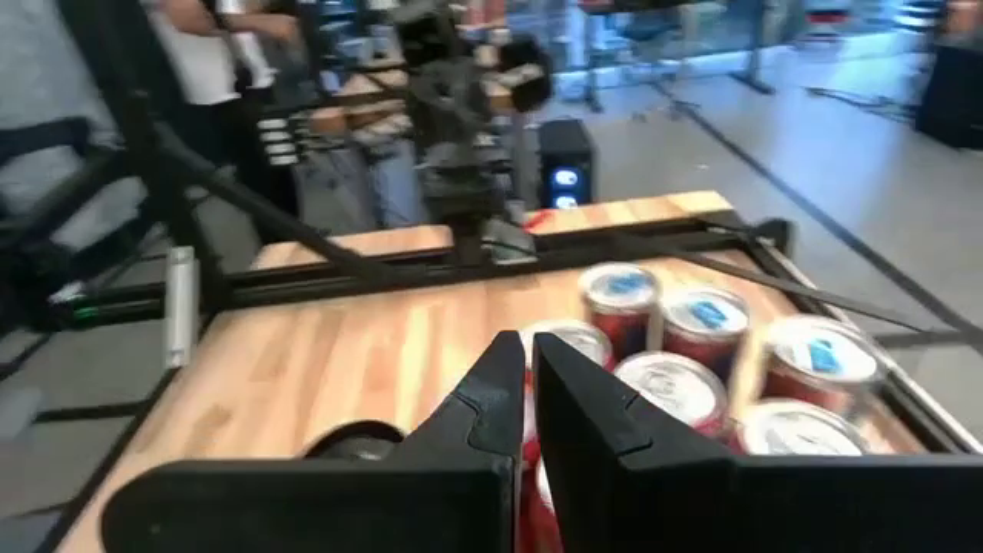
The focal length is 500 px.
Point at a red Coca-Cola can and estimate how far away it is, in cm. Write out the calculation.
Location: (787, 427)
Edges: (738, 426), (854, 428)
Apparent size = sqrt((854 - 738)^2 + (428 - 426)^2) = 116 px
Actual size ≈ 5.3 cm
Depth = focal length * actual size / apparent size = 500 * 5.3 / 116 = 22.8 cm
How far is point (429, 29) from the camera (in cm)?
43.2
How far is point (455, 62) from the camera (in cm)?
43.4
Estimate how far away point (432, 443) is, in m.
0.061
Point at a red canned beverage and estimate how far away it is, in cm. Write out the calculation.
Location: (670, 378)
Edges: (631, 357), (725, 413)
Apparent size = sqrt((725 - 631)^2 + (413 - 357)^2) = 109 px
Actual size ≈ 5.7 cm
Depth = focal length * actual size / apparent size = 500 * 5.7 / 109 = 26.1 cm
